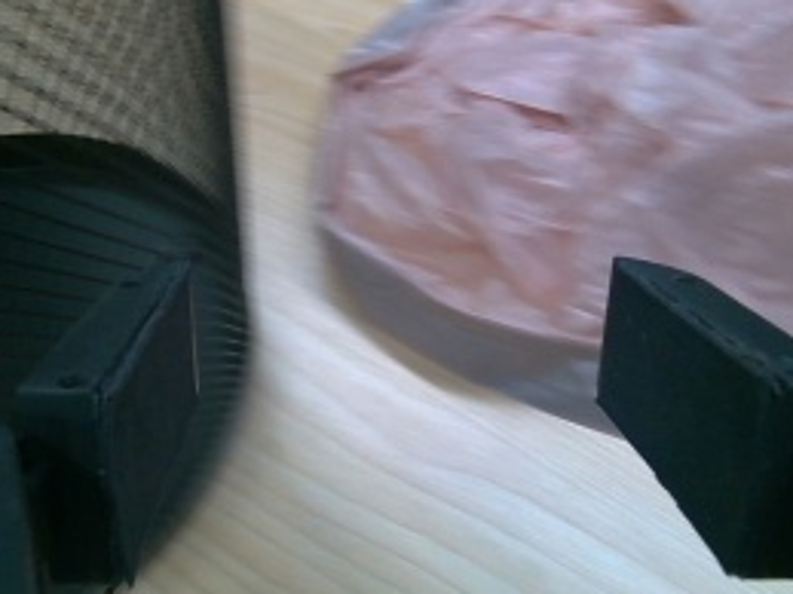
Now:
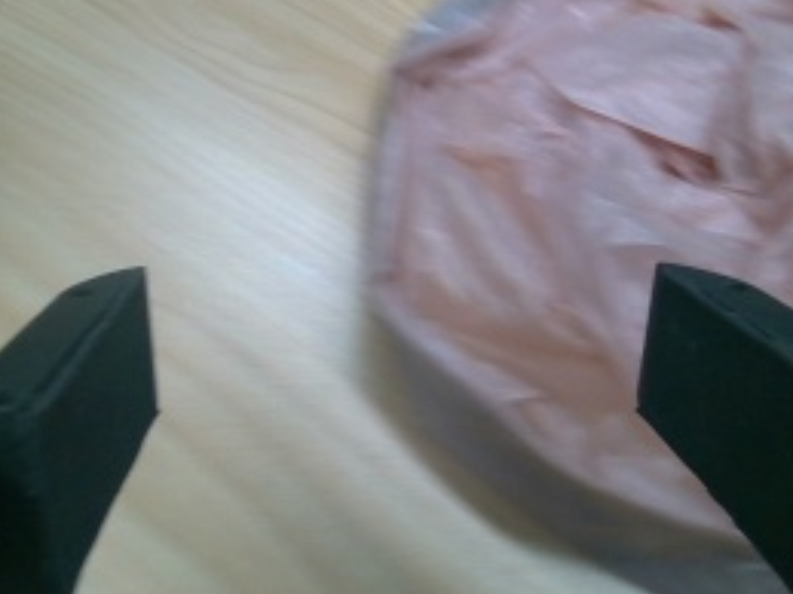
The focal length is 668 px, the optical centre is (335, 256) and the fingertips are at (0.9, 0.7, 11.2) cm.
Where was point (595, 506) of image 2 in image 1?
[479, 339]
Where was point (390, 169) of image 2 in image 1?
[329, 140]
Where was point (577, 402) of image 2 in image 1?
[466, 279]
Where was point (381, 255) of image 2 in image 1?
[323, 192]
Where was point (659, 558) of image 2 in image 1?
[528, 374]
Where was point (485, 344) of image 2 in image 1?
[402, 251]
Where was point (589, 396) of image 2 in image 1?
[474, 273]
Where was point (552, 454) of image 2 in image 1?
[448, 302]
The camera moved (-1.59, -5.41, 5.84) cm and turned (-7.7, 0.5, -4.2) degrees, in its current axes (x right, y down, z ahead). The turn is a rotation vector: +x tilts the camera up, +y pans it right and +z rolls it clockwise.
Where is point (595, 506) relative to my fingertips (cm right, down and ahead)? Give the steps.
Same point in image 1: (479, 339)
Lens distortion: small
Without the rotation = (479, 339) rotated by (7.7, -0.5, 4.2) degrees = (469, 259)
Disparity in y = 259 - 506 = -247 px
Pixels from centre = 259 - 256 = 3 px
Depth = (focal length × move down - pixels from centre × move ahead) / disparity = (668 × (-5.41) - 3 × 5.84) / (-247) = (-3613.88 - 17.52) / (-247) = -3631.4 / (-247) = 14.7 cm
Right of the camera = (x - centre x) × depth / focal length = (595 - 335) × 14.7 / 668 = 5.7 cm
Down from the camera = (y - centre y) × depth / focal length = (506 - 256) × 14.7 / 668 = 5.5 cm
From the fingertips = (right, down, depth) - fingertips = (5.7, 5.5, 14.7) - (0.9, 0.7, 11.2) = (4.8, 4.8, 3.5) cm
Would the fingertips close on that exact spot? no
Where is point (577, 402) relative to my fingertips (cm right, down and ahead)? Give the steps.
Same point in image 1: (466, 279)
Lens distortion: small
Without the rotation = (466, 279) rotated by (7.7, -0.5, 4.2) degrees = (462, 198)
Disparity in y = 198 - 402 = -204 px
Pixels from centre = 198 - 256 = -58 px
Depth = (focal length × move down - pixels from centre × move ahead) / disparity = (668 × (-5.41) - (-58) × 5.84) / (-204) = (-3613.88 - (-338.72)) / (-204) = -3275.16 / (-204) = 16.1 cm
Right of the camera = (x - centre x) × depth / focal length = (577 - 335) × 16.1 / 668 = 5.8 cm
Down from the camera = (y - centre y) × depth / focal length = (402 - 256) × 16.1 / 668 = 3.5 cm
From the fingertips = (right, down, depth) - fingertips = (5.8, 3.5, 16.1) - (0.9, 0.7, 11.2) = (4.9, 2.8, 4.9) cm
Would the fingertips close on that exact spot? no
